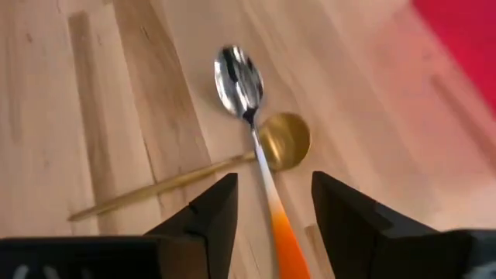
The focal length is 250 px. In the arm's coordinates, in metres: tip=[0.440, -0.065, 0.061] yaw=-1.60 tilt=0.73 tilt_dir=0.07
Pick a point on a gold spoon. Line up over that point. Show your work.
Gold spoon: at (287, 141)
Spot straight below the gripper: (277, 201)
Gap right in the image: about 0.009 m
Gap up in the image: about 0.041 m
Image right, in the arm's axes = (cos(yaw), sin(yaw)) = (cos(-1.60), sin(-1.60)) = (-0.029, -1.000)
Image up, in the arm's axes = (-sin(yaw), cos(yaw)) = (1.000, -0.029)
Move = gap right * image right + gap up * image up = 0.009 * (-0.029, -1.000) + 0.041 * (1.000, -0.029) = (0.041, -0.010) m
New position = tip + move = (0.440, -0.065) + (0.041, -0.010) = (0.481, -0.075) m
Distance to move = sqrt(0.041^2 + (-0.010)^2) = 0.042 m
Lined up to begin with (within 0.02 m)? 0.042 >= 0.02, so no
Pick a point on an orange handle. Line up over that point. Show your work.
Orange handle: at (280, 232)
Spot straight below the gripper: (277, 201)
Gap right in the image: about 0.003 m
Gap up in the image: about -0.020 m
Image right, in the arm's axes = (cos(yaw), sin(yaw)) = (cos(-1.60), sin(-1.60)) = (-0.029, -1.000)
Image up, in the arm's axes = (-sin(yaw), cos(yaw)) = (1.000, -0.029)
Move = gap right * image right + gap up * image up = 0.003 * (-0.029, -1.000) + (-0.020) * (1.000, -0.029) = (-0.020, -0.002) m
New position = tip + move = (0.440, -0.065) + (-0.020, -0.002) = (0.420, -0.067) m
Distance to move = sqrt((-0.020)^2 + (-0.002)^2) = 0.02010 m
Lined up to begin with (within 0.02 m)? 0.02010 >= 0.02, so no
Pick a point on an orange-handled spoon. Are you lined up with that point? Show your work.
Orange-handled spoon: at (247, 85)
Spot straight below the gripper: (277, 201)
Gap right in the image: about -0.019 m
Gap up in the image: about 0.081 m
Image right, in the arm's axes = (cos(yaw), sin(yaw)) = (cos(-1.60), sin(-1.60)) = (-0.029, -1.000)
Image up, in the arm's axes = (-sin(yaw), cos(yaw)) = (1.000, -0.029)
Move = gap right * image right + gap up * image up = -0.019 * (-0.029, -1.000) + 0.081 * (1.000, -0.029) = (0.082, 0.017) m
New position = tip + move = (0.440, -0.065) + (0.082, 0.017) = (0.522, -0.048) m
Distance to move = sqrt(0.082^2 + 0.017^2) = 0.084 m
Lined up (within 0.02 m)? 0.084 >= 0.02, so no
